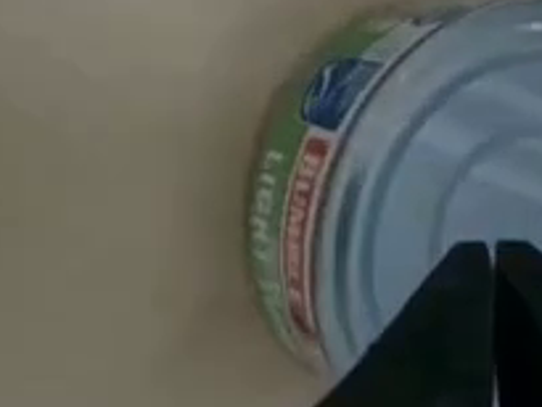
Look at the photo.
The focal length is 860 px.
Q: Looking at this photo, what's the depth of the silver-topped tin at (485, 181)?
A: 0.146 metres
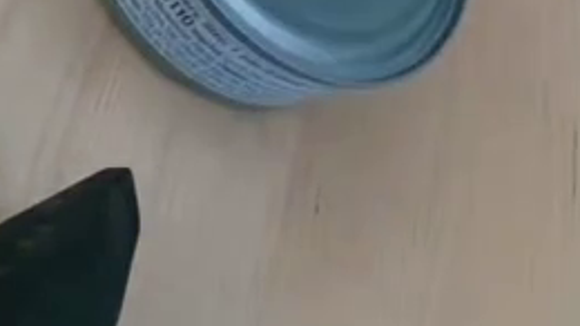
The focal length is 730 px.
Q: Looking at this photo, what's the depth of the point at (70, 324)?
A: 0.088 metres
